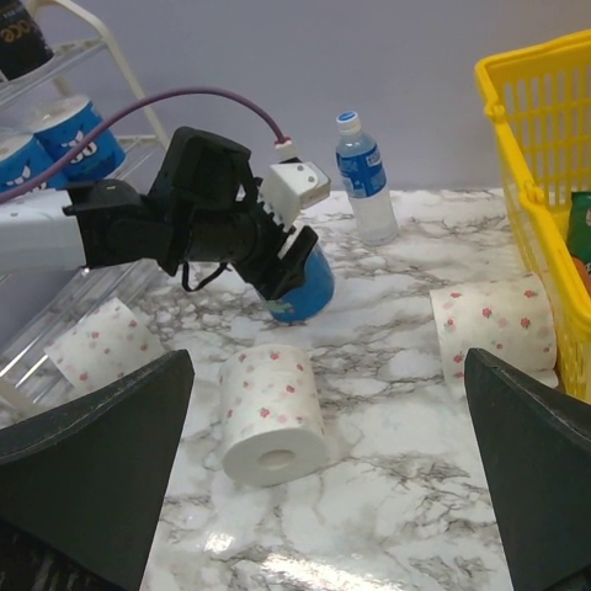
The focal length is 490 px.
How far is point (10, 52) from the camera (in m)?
0.632
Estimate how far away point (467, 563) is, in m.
0.432
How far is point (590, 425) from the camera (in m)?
0.084
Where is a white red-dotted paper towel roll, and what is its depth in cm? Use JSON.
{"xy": [273, 430], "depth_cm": 46.4}
